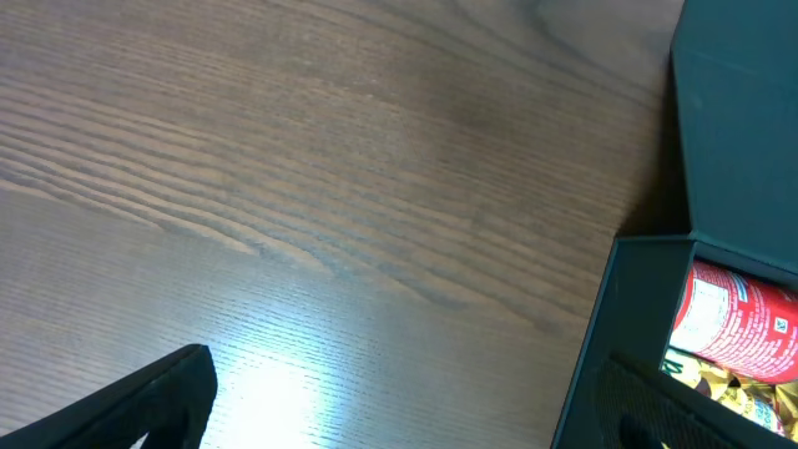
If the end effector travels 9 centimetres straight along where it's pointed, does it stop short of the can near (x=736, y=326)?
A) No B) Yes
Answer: B
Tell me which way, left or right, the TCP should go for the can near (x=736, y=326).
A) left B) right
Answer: B
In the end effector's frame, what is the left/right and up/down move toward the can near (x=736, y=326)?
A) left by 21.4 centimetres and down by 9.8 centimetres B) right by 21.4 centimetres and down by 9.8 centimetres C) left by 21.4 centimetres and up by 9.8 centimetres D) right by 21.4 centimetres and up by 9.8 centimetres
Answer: B
